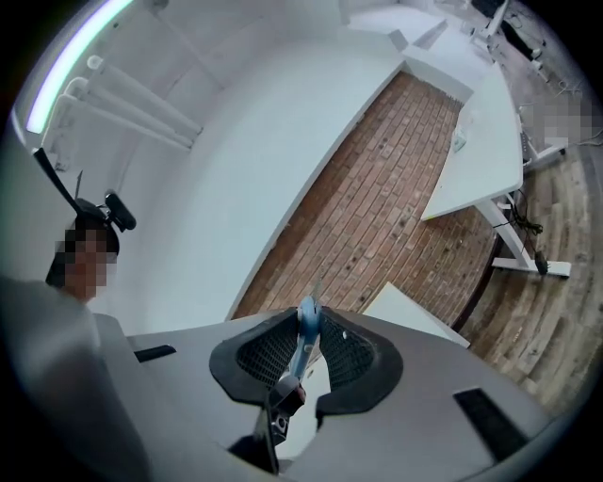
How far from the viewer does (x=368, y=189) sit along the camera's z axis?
77.5cm

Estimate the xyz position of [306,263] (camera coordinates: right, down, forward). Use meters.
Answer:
(-0.005, 0.144, 0.849)

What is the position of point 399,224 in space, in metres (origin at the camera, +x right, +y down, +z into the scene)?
(0.526, -0.084, 0.727)

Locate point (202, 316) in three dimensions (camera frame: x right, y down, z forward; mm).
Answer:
(-828, 611, 888)

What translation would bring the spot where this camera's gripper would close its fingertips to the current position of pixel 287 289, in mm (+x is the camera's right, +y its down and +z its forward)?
(-117, 266, 764)

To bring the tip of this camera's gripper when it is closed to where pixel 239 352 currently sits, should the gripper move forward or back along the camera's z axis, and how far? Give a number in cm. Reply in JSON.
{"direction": "back", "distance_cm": 6.1}

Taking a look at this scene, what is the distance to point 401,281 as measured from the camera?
71.1cm

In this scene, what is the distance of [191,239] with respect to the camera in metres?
0.929

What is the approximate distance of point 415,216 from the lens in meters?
0.703

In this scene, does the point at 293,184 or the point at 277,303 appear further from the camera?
the point at 277,303

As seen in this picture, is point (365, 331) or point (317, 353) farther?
point (317, 353)

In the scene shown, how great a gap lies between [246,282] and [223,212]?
48.4 cm

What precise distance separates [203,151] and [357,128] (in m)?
1.246

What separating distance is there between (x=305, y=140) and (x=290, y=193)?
34.0 centimetres

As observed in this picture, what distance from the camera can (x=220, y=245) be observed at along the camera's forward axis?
2.782ft

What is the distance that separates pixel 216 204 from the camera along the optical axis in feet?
2.869

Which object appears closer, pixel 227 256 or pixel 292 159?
pixel 292 159

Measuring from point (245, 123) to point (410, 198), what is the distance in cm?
125.9

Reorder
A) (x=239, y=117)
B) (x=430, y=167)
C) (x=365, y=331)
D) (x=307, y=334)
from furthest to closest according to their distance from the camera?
(x=239, y=117)
(x=430, y=167)
(x=307, y=334)
(x=365, y=331)

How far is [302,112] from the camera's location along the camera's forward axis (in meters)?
0.750

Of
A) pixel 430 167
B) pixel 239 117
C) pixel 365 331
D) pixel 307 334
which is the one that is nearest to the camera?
pixel 365 331

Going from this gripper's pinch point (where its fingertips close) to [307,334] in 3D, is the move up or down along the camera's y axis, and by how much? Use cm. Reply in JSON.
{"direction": "down", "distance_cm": 1.8}

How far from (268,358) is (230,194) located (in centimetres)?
99.1

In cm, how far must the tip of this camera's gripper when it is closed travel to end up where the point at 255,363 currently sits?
5.7

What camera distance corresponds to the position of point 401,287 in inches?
27.90

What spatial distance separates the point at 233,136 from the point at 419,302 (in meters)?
1.705

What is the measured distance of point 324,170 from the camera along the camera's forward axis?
839mm
